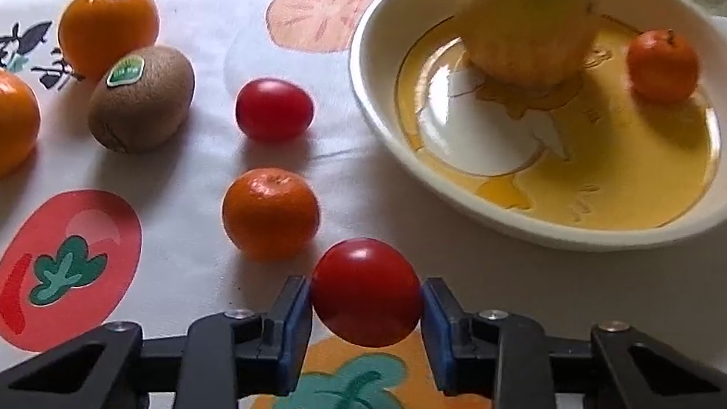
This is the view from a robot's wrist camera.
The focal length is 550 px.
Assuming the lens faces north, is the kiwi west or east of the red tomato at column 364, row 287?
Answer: west
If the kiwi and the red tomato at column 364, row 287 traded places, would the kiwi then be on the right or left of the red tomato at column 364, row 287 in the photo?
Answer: right
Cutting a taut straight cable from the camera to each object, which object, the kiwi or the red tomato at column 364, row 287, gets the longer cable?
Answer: the kiwi
